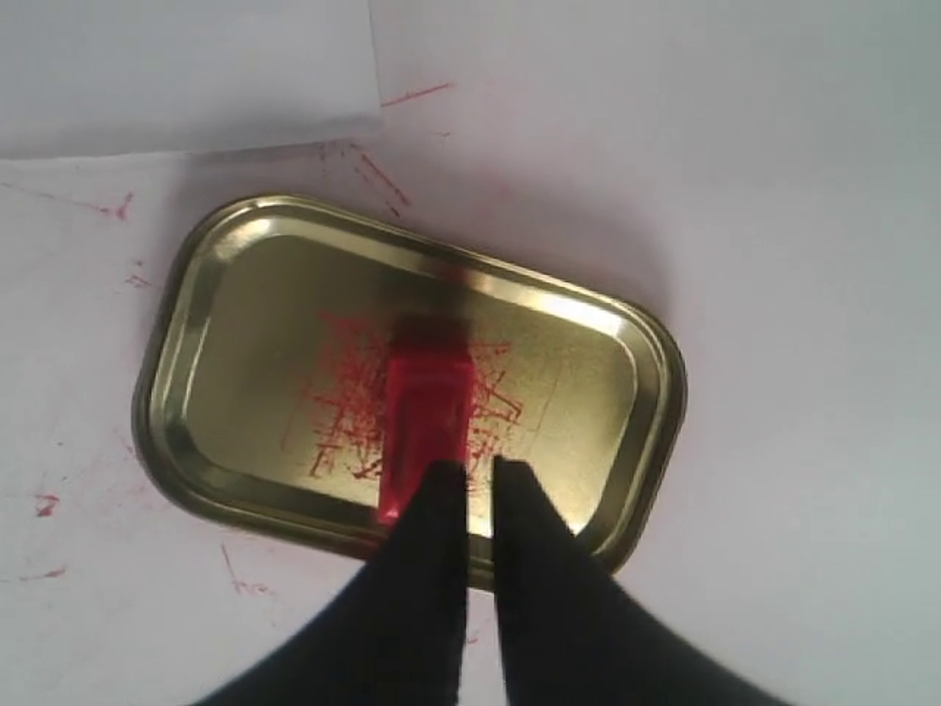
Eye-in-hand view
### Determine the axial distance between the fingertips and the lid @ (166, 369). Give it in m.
0.061

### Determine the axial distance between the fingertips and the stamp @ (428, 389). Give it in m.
0.054

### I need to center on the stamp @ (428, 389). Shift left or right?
left

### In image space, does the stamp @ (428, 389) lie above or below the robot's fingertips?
above

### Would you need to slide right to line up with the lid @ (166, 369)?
no

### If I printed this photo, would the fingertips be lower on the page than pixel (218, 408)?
yes

